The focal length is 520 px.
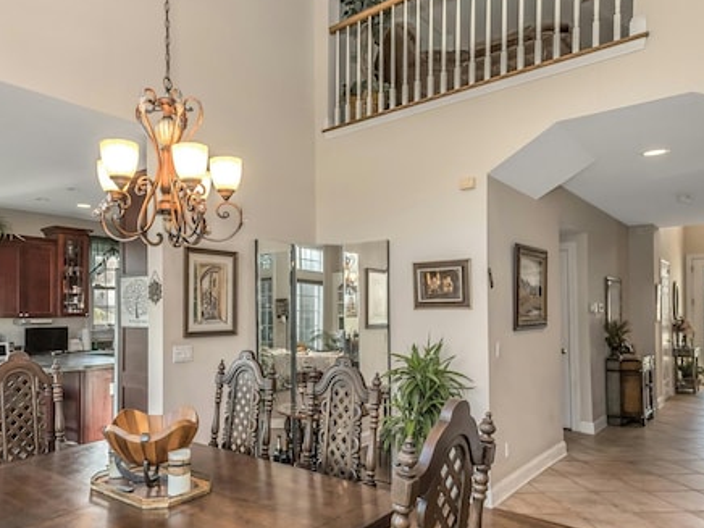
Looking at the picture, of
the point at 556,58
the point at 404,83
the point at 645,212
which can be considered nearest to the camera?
the point at 556,58

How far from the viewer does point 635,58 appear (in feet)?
11.2

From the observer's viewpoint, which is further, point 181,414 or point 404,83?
point 404,83

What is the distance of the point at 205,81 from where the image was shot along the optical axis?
3.82 m

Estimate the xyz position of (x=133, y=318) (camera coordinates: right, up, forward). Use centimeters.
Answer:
(-163, -41, 369)

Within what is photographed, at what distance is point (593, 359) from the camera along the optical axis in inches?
247

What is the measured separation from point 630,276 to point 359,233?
5.12 meters

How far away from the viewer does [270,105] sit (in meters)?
4.40

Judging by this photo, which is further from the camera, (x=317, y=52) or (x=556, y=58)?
(x=317, y=52)

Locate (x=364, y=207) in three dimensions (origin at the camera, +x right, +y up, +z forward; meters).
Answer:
(0.09, 0.48, 4.55)

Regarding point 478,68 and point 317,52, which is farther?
point 317,52

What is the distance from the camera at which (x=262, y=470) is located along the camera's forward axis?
2.16 meters

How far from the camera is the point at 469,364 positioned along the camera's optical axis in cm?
385

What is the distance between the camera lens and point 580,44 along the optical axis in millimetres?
4054

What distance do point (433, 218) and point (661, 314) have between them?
574 cm

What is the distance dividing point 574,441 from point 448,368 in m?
2.66

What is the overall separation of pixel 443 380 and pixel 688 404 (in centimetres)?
619

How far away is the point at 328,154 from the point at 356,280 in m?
1.24

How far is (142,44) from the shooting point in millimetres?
3402

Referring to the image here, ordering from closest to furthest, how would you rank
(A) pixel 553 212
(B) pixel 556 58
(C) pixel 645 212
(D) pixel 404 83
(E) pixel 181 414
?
(E) pixel 181 414, (B) pixel 556 58, (D) pixel 404 83, (A) pixel 553 212, (C) pixel 645 212

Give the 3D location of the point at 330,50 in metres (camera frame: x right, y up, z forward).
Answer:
(-0.22, 2.00, 4.99)

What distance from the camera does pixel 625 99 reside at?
3431 millimetres

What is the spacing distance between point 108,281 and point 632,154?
6448 mm
